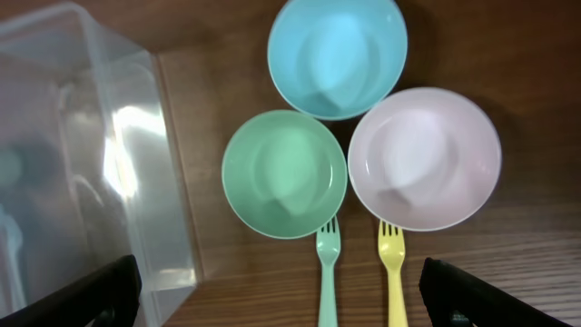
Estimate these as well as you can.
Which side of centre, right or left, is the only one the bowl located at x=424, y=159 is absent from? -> left
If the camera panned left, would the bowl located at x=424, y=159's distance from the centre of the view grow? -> yes
